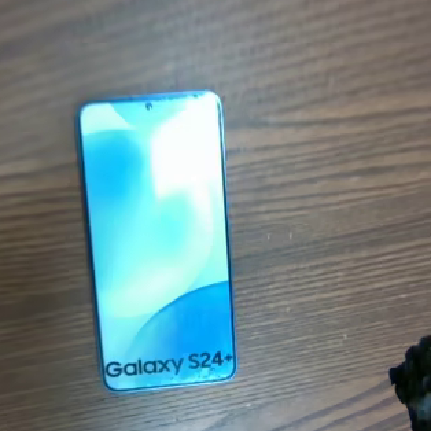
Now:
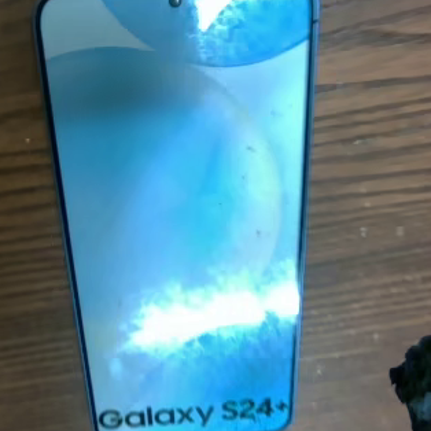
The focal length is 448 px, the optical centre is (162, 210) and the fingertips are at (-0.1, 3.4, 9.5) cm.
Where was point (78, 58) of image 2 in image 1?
[100, 136]
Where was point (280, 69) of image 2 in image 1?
[207, 143]
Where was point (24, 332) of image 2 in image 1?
[58, 306]
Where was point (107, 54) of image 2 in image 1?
[115, 134]
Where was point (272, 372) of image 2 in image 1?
[219, 332]
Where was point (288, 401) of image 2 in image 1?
[232, 354]
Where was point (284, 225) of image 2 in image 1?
[217, 232]
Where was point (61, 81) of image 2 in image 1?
[90, 149]
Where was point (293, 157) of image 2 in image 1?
[218, 192]
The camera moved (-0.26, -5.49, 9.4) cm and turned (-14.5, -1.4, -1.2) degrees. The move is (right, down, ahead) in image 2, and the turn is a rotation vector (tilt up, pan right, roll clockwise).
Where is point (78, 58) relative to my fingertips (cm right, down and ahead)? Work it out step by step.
Match in image 1: (100, 136)
Lens distortion: small
Without the rotation = (100, 136) rotated by (14.5, 1.4, 1.2) degrees = (110, 11)
Disparity in y = 11 − 58 = -47 px
Pixels from centre = 11 − 210 = -199 px
Depth = (focal length × move down − pixels from centre × move ahead) / disparity = (448 × (-5.49) − (-199) × 9.4) / (-47) = (-2459.52 − (-1870.6)) / (-47) = -588.92 / (-47) = 12.5 cm
Right of the camera = (x − centre x) × depth / focal length = (78 − 162) × 12.5 / 448 = -2.3 cm
Down from the camera = (y − centre y) × depth / focal length = (58 − 210) × 12.5 / 448 = -4.2 cm
From the fingertips = (right, down, depth) − fingertips = (-2.3, -4.2, 12.5) − (-0.1, 3.4, 9.5) = (-2.2, -7.6, 3.0) cm
Would the fingertips close on that exact spot? no
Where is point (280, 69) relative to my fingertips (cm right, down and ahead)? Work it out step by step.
Match in image 1: (207, 143)
Lens distortion: small
Without the rotation = (207, 143) rotated by (14.5, 1.4, 1.2) degrees = (225, 21)
Disparity in x = 225 − 280 = -55 px
Pixels from centre = 225 − 162 = 63 px
Depth = (focal length × move right − pixels from centre × move ahead) / disparity = (448 × (-0.26) − 63 × 9.4) / (-55) = (-116.48 − 592.2) / (-55) = -708.68 / (-55) = 12.9 cm
Right of the camera = (x − centre x) × depth / focal length = (280 − 162) × 12.9 / 448 = 3.4 cm
Down from the camera = (y − centre y) × depth / focal length = (69 − 210) × 12.9 / 448 = -4.1 cm
From the fingertips = (right, down, depth) − fingertips = (3.4, -4.1, 12.9) − (-0.1, 3.4, 9.5) = (3.5, -7.5, 3.4) cm
Would the fingertips close on that exact spot? no
